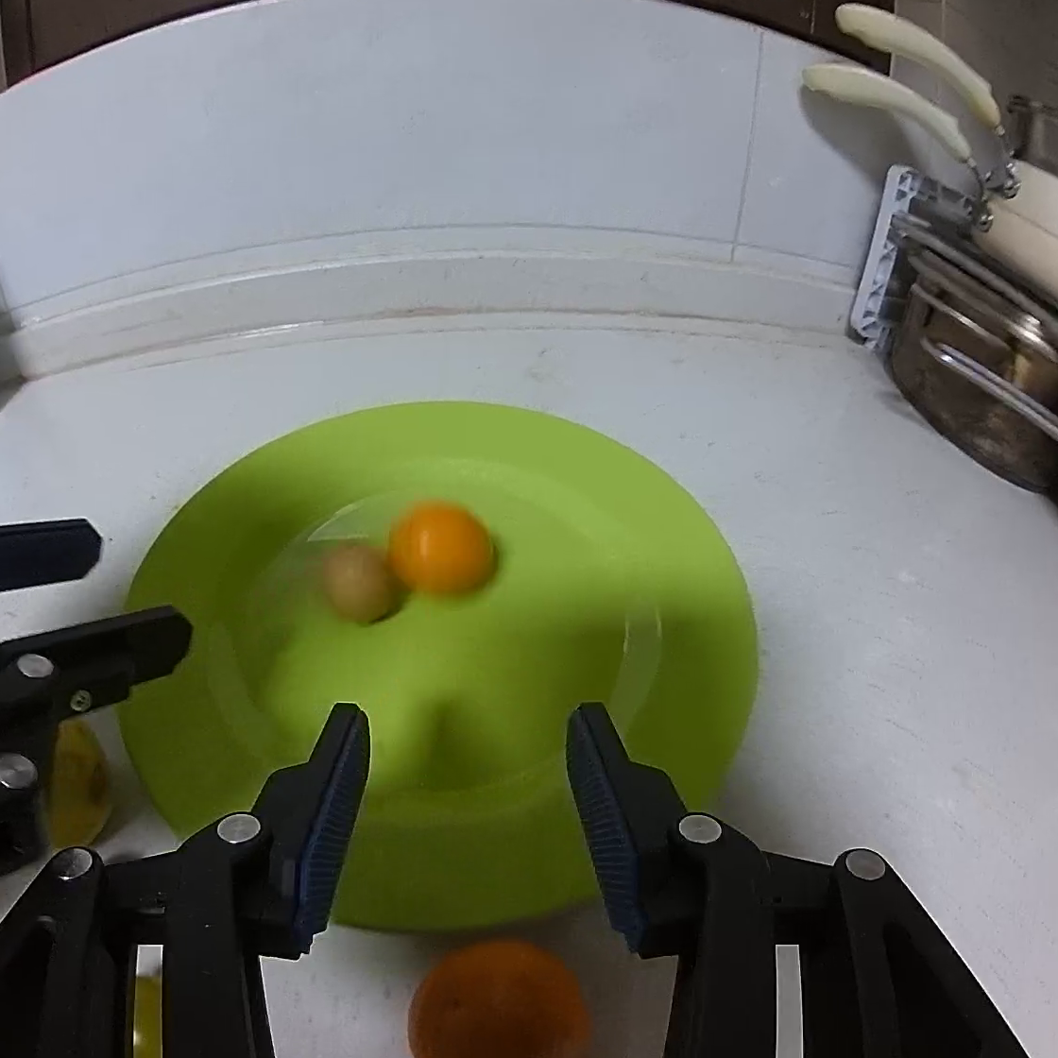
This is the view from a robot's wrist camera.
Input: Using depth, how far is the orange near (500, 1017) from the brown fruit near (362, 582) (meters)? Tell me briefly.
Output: About 0.138 m.
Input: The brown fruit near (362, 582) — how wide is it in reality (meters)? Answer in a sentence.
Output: It's about 0.025 m across.
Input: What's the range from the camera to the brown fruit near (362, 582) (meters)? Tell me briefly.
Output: 0.192 m or so.
